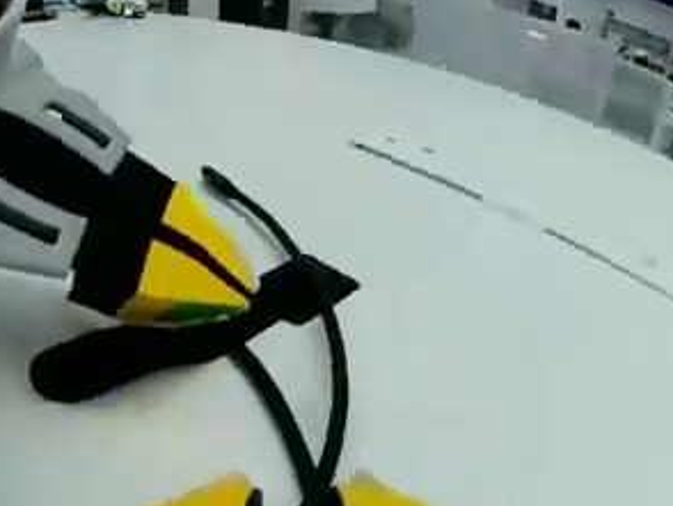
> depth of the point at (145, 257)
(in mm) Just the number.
142
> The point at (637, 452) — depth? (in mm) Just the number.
152
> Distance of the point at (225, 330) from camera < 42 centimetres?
Yes.
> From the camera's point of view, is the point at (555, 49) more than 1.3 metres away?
No.
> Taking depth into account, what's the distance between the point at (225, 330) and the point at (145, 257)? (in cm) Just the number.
4.5
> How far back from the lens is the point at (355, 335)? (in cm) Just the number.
18.9
